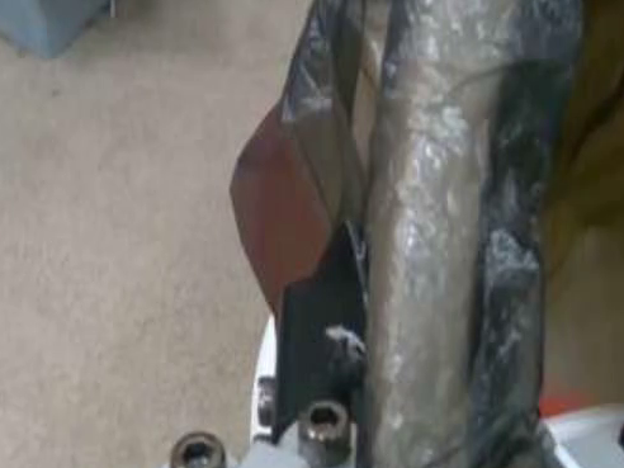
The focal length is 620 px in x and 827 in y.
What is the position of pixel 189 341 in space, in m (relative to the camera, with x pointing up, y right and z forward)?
(-0.062, -0.093, 0.471)

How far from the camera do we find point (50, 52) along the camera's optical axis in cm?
59.2

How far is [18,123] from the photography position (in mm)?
557

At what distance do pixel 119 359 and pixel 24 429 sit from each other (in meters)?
0.074

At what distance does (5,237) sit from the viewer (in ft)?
1.624

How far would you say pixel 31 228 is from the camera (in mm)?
503

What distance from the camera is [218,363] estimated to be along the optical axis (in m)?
0.463

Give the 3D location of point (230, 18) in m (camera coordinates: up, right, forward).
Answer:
(0.169, -0.086, 0.660)

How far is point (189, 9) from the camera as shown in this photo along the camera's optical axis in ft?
2.167

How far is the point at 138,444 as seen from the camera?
0.426 meters

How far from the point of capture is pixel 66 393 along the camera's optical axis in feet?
1.440

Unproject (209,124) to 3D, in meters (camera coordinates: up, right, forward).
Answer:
(0.076, -0.095, 0.584)

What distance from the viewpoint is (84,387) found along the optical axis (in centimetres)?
44.3
